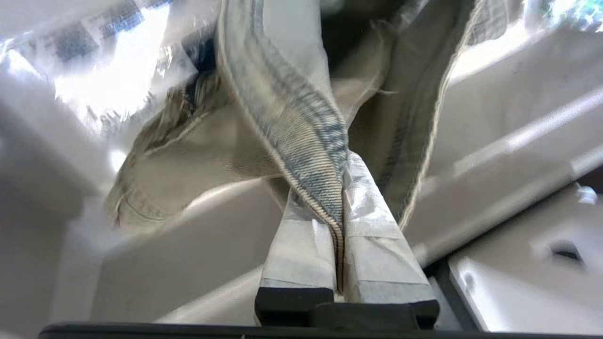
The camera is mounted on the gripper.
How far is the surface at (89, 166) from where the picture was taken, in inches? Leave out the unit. 14.3
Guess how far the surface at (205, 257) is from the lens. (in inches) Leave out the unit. 14.9
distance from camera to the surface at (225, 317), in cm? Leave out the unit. 31.7
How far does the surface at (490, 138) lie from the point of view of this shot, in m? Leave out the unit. 0.382
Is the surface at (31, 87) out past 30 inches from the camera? no
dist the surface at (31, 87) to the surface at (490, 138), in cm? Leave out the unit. 50.8
